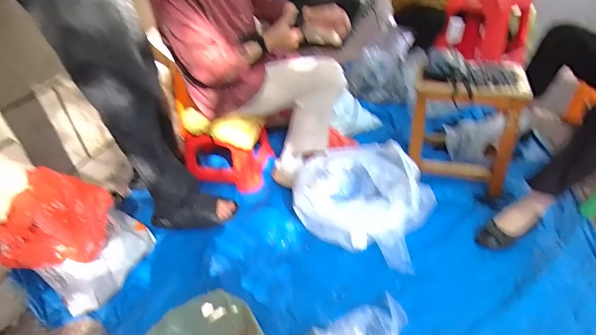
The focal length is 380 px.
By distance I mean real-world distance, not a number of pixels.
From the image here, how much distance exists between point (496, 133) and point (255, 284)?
92.9 cm

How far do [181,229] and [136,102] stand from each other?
418mm

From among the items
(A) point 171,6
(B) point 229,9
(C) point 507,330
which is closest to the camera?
(C) point 507,330

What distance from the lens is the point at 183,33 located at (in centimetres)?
107.1

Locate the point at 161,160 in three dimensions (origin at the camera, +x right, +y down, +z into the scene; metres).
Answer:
(-0.414, -0.022, 1.140)

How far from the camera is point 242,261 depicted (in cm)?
113.1

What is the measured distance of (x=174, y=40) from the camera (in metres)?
1.09

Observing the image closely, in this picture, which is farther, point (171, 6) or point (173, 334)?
point (171, 6)

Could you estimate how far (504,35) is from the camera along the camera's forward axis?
174.5 centimetres

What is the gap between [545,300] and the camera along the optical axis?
3.070 feet

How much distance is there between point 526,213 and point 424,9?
1303 millimetres

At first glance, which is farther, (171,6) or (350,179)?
(350,179)

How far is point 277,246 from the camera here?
116.6 centimetres

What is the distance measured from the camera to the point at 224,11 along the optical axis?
1122mm

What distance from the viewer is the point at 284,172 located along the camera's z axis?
1.38m

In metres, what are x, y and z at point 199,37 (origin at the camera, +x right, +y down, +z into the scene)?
(-0.282, -0.373, 1.078)

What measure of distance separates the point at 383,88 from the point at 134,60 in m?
1.19

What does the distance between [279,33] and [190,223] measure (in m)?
0.67

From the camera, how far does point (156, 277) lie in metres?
1.07

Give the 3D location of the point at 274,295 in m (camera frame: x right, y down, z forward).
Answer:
(-0.065, 0.353, 1.033)

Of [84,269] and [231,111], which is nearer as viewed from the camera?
[84,269]

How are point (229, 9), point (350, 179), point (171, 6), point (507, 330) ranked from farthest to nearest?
1. point (350, 179)
2. point (229, 9)
3. point (171, 6)
4. point (507, 330)

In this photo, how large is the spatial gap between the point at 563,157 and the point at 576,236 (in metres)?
0.30
